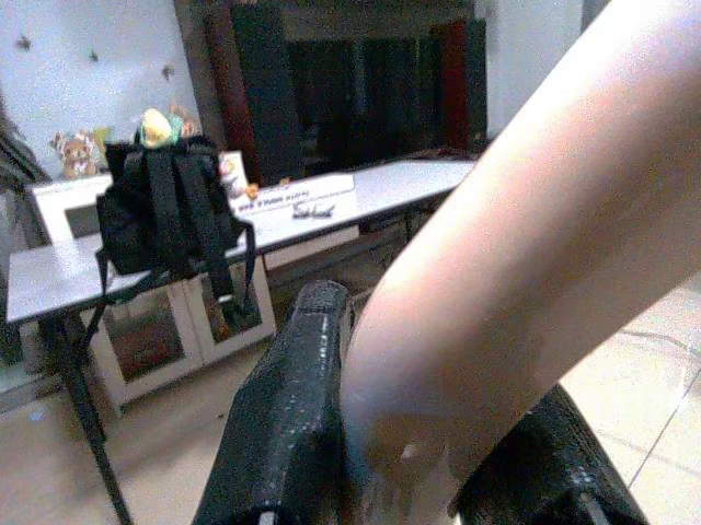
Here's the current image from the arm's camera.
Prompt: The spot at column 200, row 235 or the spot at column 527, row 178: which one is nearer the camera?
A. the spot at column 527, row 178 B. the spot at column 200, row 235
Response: A

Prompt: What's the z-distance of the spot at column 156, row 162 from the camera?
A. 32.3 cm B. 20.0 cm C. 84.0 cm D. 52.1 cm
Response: C

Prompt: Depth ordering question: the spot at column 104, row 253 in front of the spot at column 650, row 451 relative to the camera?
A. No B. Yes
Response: B

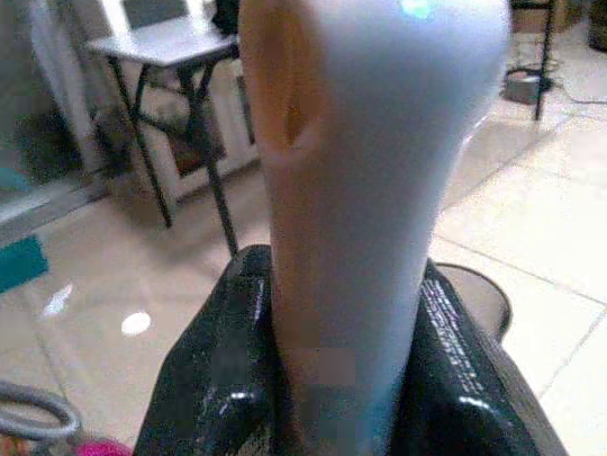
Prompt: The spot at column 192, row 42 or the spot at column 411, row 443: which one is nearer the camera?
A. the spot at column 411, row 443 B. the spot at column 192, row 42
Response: A

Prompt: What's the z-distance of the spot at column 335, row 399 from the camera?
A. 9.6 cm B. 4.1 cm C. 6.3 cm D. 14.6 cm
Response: C

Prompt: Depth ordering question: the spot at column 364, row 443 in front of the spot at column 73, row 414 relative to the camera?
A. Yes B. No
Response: A

